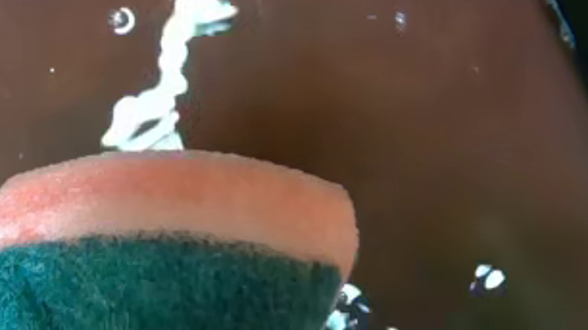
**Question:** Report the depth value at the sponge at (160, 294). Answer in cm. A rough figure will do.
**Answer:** 8cm

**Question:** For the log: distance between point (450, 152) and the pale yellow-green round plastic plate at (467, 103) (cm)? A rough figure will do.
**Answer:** not found

